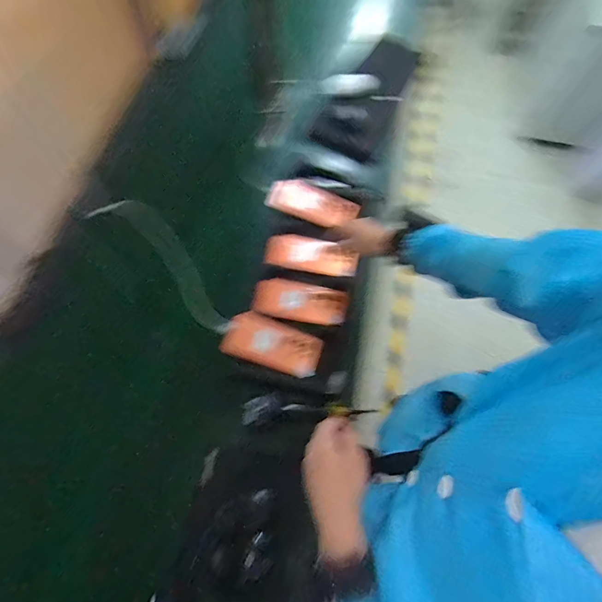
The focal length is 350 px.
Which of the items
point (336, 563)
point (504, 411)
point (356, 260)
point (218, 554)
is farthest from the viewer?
point (356, 260)

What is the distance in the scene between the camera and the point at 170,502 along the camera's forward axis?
1.991 feet

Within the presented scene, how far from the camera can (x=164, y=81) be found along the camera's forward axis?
666mm

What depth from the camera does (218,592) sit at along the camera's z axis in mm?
573

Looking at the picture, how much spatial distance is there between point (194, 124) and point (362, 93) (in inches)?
20.89

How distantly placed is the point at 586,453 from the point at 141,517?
63.3 cm

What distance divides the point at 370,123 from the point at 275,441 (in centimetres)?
89.3

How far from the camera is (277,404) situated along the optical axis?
0.664 m

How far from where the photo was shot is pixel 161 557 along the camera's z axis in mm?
570

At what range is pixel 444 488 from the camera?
13.30 inches

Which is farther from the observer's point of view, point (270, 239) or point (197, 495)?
point (270, 239)

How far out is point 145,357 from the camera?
2.101 ft

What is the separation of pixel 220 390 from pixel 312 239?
1.261 ft

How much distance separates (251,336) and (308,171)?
1.517 feet

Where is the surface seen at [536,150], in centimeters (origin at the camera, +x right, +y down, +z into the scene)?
(123.0, -78.5, 182.2)

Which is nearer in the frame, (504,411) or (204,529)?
(504,411)

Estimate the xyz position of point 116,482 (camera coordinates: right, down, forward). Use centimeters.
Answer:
(-31.0, 30.6, 58.7)

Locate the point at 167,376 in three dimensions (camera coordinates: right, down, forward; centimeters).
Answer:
(-24.9, 14.1, 65.2)

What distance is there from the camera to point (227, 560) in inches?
23.41

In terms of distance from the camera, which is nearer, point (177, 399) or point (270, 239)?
point (177, 399)

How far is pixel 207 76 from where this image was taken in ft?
2.454

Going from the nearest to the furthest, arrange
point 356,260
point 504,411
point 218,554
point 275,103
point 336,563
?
1. point 336,563
2. point 504,411
3. point 218,554
4. point 356,260
5. point 275,103

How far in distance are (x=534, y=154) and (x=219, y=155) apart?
1.799m
